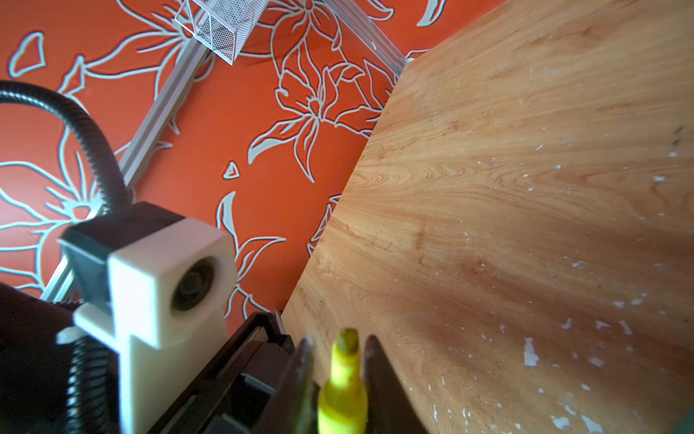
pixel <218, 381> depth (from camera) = 11 centimetres
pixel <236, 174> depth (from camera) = 58 centimetres
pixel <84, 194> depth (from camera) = 47 centimetres
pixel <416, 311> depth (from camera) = 29 centimetres
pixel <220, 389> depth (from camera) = 11 centimetres
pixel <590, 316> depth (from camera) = 17 centimetres
